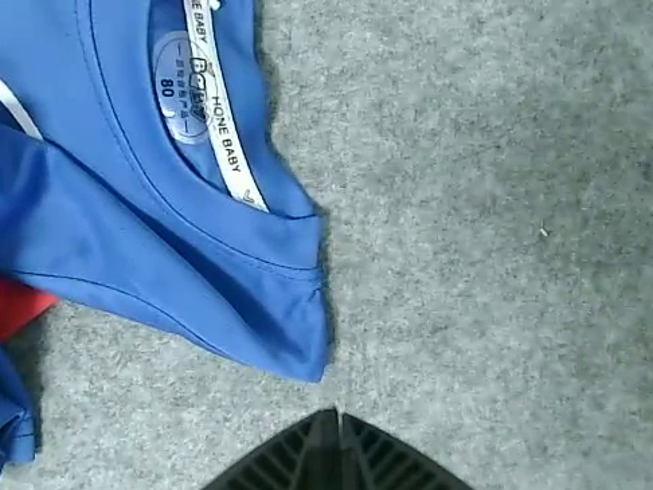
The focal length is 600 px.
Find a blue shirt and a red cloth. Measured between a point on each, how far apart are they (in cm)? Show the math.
Blue shirt: at (98, 161), depth ≈ 22.6 cm
Red cloth: at (11, 302), depth ≈ 24.3 cm
Difference in the image plane ≈ 6.7 cm
Depth difference = 24.3 − 22.6 = 1.7 cm
Distance = √(difference in the image plane² + depth difference²) = √(6.7² + 1.7²) = 6.9 cm
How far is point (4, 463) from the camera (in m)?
0.255
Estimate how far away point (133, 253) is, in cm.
23.1
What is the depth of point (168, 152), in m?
0.219
